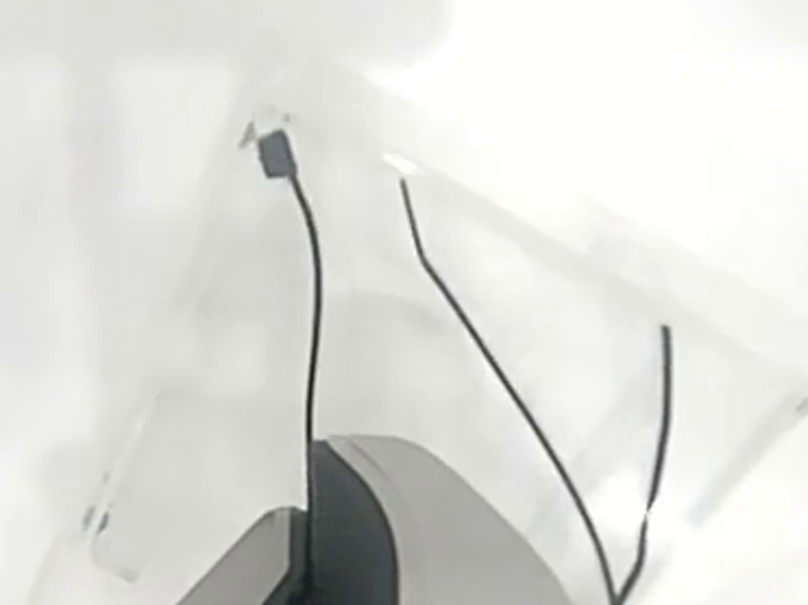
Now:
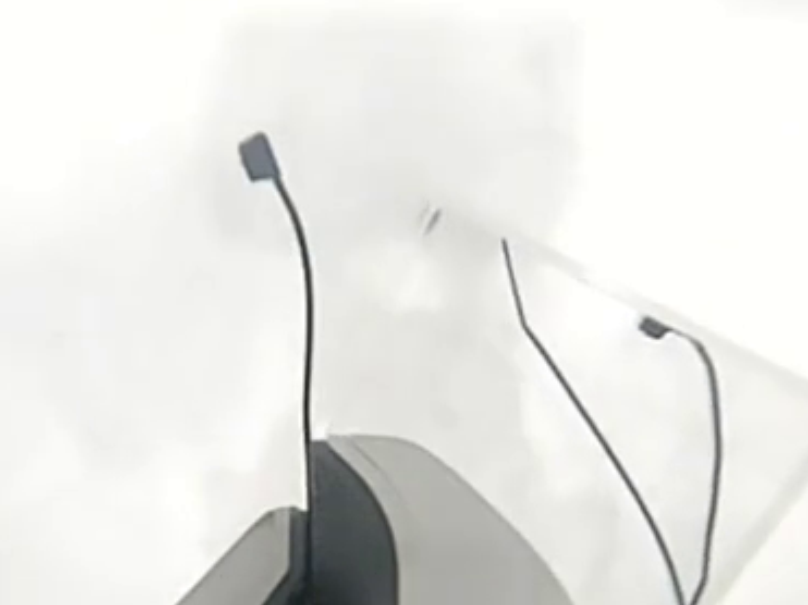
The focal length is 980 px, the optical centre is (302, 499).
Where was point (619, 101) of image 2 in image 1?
out of view
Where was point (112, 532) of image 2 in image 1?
out of view
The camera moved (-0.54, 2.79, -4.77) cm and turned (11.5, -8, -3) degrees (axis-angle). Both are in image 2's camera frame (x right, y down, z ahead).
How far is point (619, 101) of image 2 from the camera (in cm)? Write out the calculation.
In image 1: out of view, so can't triangulate
Depth ≈ 17.0 cm
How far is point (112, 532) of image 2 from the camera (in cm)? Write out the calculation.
In image 1: out of view, so can't triangulate
Depth ≈ 22.0 cm
